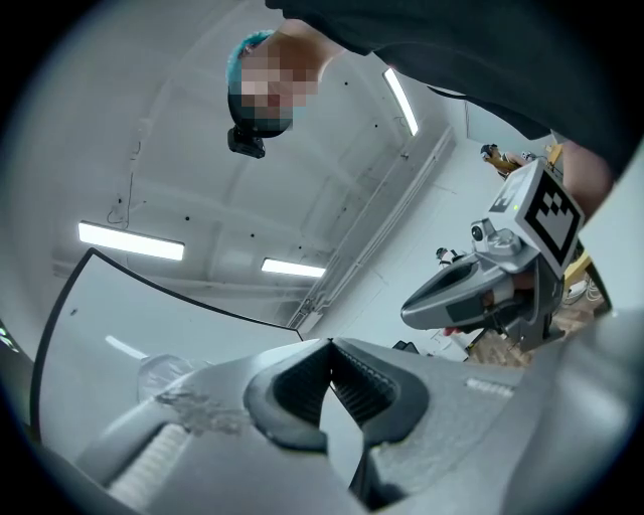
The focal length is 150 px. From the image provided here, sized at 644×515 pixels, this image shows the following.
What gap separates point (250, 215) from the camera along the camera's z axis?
2.35m

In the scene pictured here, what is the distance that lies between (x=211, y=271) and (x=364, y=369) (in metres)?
3.20

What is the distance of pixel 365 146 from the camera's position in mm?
2668

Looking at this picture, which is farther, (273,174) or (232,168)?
(273,174)

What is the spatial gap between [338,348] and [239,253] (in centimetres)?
297.9

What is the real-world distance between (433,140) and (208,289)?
5.76m

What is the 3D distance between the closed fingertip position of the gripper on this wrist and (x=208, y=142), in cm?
257.1

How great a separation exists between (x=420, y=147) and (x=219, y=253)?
4.86 meters

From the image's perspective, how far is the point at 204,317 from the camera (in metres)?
0.48

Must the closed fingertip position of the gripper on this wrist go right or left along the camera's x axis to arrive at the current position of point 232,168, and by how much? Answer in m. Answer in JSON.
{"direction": "left", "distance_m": 1.316}

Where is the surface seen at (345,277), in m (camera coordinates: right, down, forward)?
(0.517, 0.429, 3.559)

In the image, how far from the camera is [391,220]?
3052mm

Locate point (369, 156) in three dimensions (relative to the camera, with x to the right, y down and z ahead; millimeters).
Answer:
(1001, -2246, 2868)

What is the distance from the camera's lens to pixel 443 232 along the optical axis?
2.65 metres

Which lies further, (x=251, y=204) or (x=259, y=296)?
(x=259, y=296)

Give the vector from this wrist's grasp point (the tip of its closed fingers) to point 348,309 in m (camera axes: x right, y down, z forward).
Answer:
(0.616, 1.214, 3.579)

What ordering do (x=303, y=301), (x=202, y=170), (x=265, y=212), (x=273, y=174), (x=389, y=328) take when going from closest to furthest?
1. (x=202, y=170)
2. (x=273, y=174)
3. (x=265, y=212)
4. (x=389, y=328)
5. (x=303, y=301)

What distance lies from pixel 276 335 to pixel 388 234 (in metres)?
3.31

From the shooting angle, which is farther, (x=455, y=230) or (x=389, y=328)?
(x=389, y=328)

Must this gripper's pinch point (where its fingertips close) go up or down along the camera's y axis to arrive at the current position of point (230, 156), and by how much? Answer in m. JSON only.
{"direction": "up", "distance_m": 1.497}

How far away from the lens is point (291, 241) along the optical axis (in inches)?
122.24

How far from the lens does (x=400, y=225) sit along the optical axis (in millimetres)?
3227

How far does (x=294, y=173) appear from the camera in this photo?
2349mm

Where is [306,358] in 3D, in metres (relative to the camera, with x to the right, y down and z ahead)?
(-0.010, 0.055, 0.075)

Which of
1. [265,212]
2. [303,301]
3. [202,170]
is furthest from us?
[303,301]

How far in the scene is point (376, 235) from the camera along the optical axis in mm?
3168

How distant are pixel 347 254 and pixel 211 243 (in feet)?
9.44
